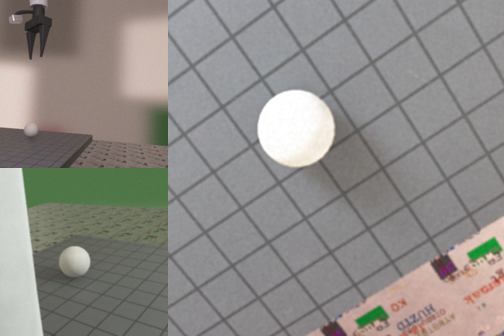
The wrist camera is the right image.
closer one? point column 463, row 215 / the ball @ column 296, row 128 the ball @ column 296, row 128
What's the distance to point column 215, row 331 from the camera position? approximately 49 centimeters
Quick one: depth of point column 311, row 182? approximately 46 centimeters
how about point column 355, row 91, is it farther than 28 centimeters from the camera yes
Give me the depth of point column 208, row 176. approximately 45 centimeters
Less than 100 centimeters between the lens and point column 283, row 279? yes
